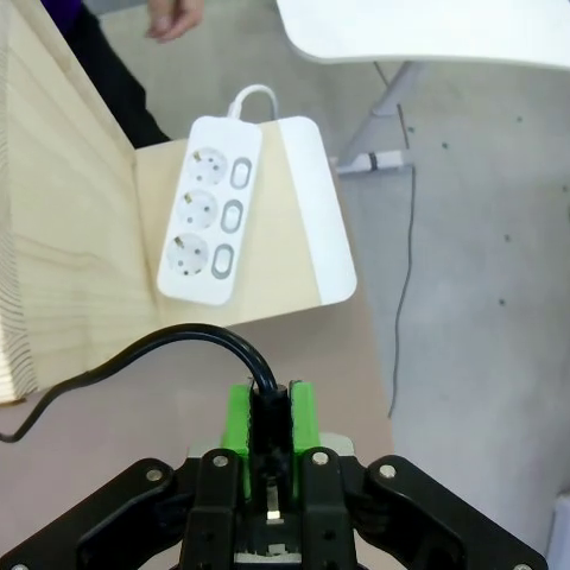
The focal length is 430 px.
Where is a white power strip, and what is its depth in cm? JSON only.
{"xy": [220, 166], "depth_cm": 38.8}
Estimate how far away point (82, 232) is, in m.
0.232
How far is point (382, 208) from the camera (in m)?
1.418
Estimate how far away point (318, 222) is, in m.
0.428
